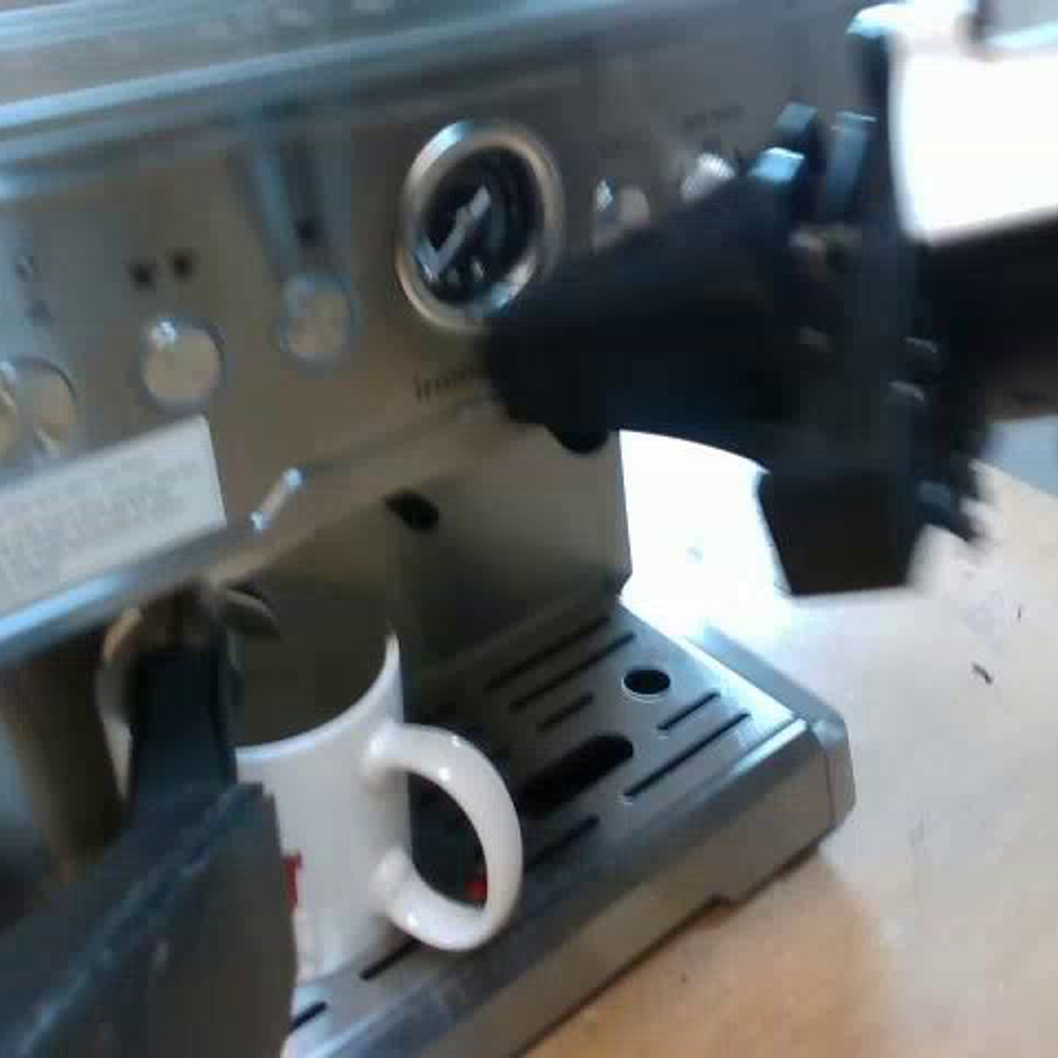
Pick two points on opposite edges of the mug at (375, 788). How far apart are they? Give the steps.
Physical size ≈ 11.0 cm
Edges: (312, 584), (422, 940)
Apparent size = √((422 - 312)² + (940 - 584)²) = 373 px
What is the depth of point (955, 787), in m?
0.56
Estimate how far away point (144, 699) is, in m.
0.29
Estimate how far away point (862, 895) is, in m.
0.51
